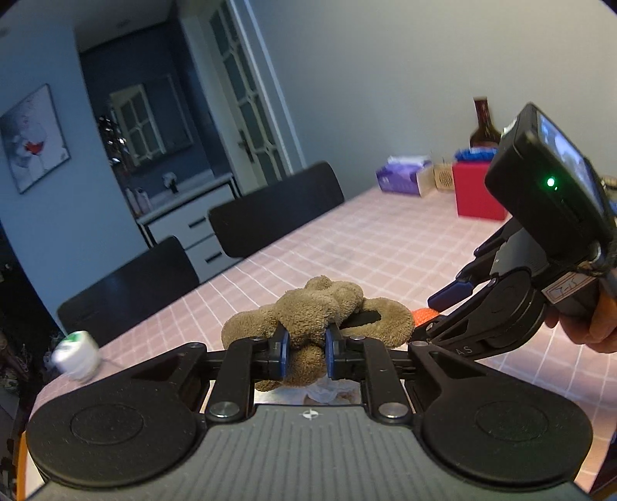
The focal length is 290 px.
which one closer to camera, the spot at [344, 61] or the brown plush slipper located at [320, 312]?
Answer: Between the brown plush slipper located at [320, 312] and the spot at [344, 61], the nearer to the camera turns out to be the brown plush slipper located at [320, 312].
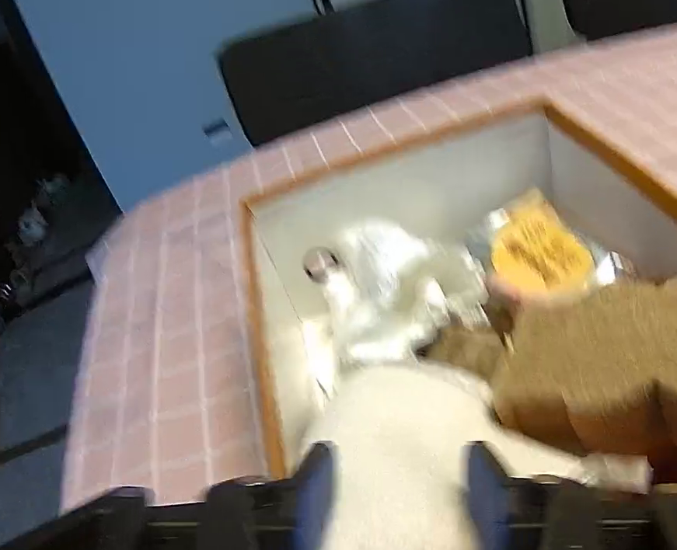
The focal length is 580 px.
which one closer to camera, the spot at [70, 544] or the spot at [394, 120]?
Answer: Between the spot at [394, 120] and the spot at [70, 544], the nearer to the camera turns out to be the spot at [70, 544].
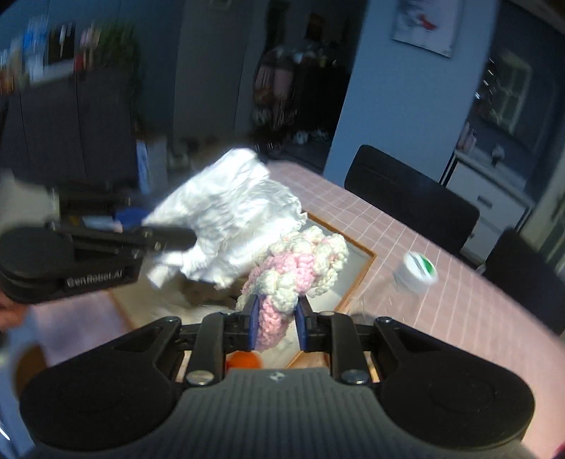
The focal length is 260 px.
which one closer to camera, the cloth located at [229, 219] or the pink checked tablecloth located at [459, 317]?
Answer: Between the pink checked tablecloth located at [459, 317] and the cloth located at [229, 219], the nearer to the camera turns out to be the cloth.
